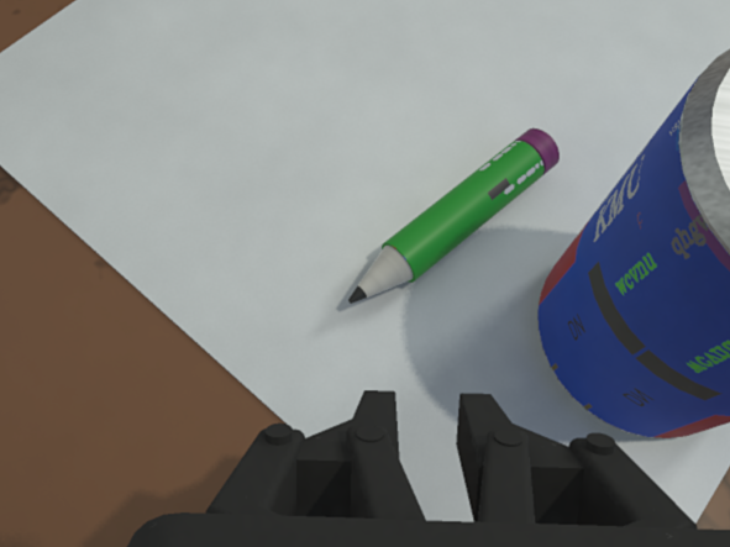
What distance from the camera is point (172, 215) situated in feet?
0.78

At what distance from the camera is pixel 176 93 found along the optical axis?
0.26 metres

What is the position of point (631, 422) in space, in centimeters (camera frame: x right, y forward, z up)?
(8.2, 19.9, -4.6)

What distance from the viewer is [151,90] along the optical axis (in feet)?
0.85

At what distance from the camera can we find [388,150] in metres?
0.25

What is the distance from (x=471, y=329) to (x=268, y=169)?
0.320ft

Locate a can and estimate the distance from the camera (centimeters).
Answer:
(668, 272), 14.0 centimeters

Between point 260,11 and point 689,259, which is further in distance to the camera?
point 260,11

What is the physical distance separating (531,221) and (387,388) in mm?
85

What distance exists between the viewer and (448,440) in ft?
0.69

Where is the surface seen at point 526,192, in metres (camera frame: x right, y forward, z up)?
(0.062, 0.248, 0.031)

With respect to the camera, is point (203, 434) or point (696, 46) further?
point (696, 46)

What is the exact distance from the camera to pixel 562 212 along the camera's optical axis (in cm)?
24.5

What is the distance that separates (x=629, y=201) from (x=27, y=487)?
19.3 cm

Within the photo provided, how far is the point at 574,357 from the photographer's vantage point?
0.20m

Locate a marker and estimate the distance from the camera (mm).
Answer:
(460, 212), 223 mm

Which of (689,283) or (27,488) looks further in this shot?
(27,488)

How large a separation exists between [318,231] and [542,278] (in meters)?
0.08

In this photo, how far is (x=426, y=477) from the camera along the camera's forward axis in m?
0.20
